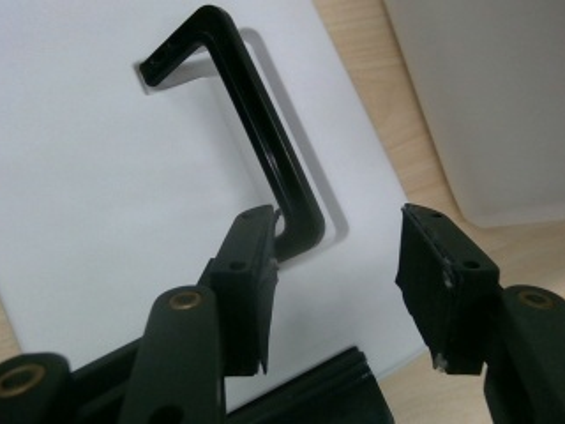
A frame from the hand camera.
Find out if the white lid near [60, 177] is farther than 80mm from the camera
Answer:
Yes.
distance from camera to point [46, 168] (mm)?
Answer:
169
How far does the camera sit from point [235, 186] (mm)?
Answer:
175
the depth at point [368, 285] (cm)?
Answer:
17.5
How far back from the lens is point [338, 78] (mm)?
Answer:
189
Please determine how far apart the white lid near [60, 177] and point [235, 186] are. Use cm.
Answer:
7.4
